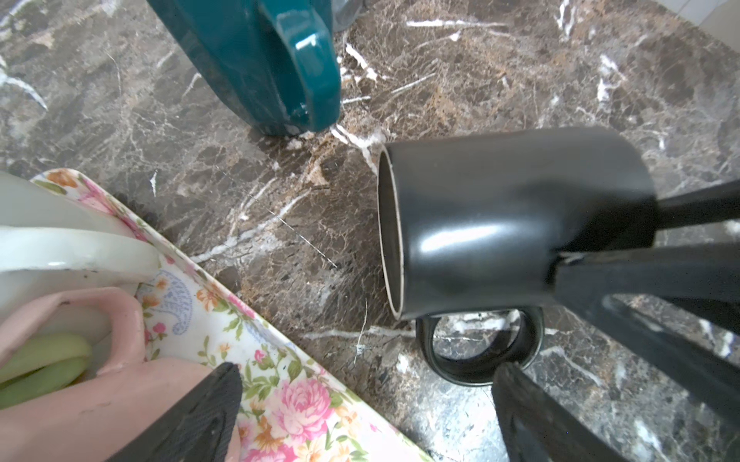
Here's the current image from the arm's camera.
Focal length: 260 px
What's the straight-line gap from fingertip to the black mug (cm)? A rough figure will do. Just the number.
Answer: 7
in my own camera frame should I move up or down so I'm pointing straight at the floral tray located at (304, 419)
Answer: down
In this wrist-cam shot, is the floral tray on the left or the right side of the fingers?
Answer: left
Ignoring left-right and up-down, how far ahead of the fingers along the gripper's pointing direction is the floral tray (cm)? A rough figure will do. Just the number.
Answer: 2
